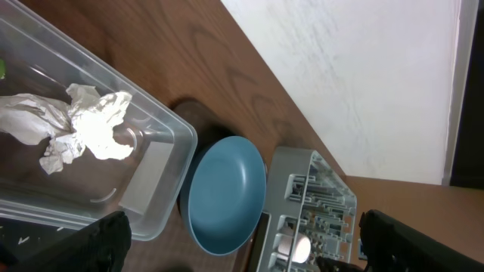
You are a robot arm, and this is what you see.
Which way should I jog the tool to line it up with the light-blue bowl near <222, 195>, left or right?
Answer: left
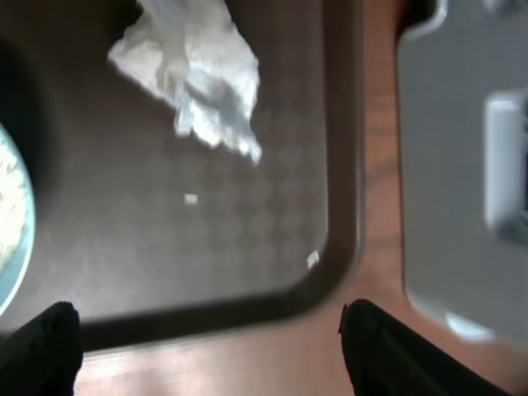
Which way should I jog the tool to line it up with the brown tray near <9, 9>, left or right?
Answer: left
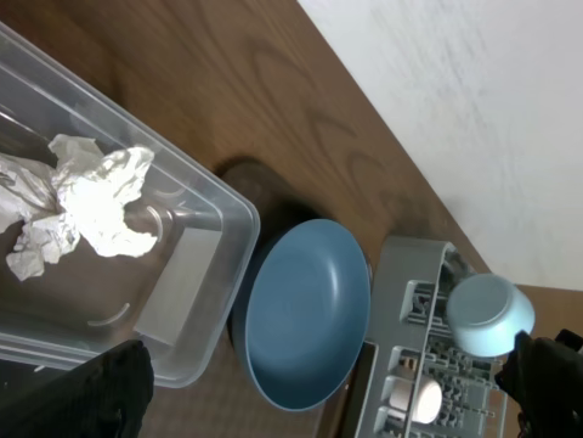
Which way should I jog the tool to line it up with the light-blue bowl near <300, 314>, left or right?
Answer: left
